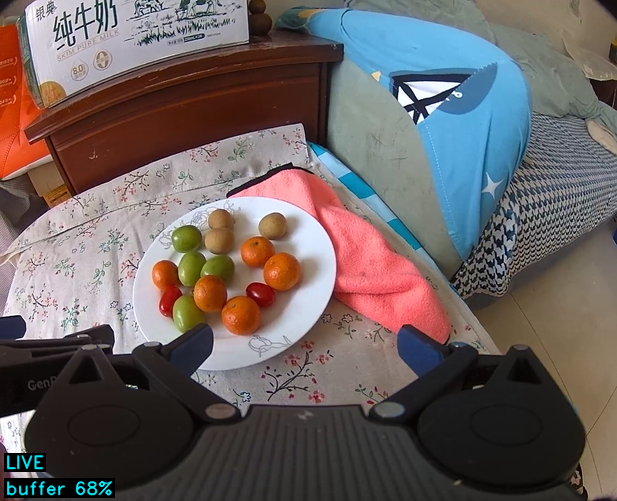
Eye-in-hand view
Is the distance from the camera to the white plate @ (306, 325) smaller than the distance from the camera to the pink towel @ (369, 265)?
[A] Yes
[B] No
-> [A] Yes
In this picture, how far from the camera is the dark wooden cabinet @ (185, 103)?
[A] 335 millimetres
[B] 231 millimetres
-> [A] 335 millimetres
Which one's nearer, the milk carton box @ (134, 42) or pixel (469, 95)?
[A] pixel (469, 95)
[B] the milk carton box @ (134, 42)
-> [A] pixel (469, 95)
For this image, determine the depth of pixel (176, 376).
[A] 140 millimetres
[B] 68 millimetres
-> [B] 68 millimetres
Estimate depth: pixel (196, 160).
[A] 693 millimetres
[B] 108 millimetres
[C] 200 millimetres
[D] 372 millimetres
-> [D] 372 millimetres
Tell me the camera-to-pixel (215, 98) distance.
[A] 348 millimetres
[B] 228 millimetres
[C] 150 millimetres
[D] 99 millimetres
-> [A] 348 millimetres
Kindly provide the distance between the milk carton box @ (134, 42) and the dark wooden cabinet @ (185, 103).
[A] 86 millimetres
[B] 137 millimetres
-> [B] 137 millimetres
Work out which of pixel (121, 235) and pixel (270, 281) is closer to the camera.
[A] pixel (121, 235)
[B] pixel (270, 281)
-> [B] pixel (270, 281)
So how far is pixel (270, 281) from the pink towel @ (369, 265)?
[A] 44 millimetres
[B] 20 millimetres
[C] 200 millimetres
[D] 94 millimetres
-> [D] 94 millimetres
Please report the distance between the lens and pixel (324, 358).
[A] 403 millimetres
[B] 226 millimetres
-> [B] 226 millimetres
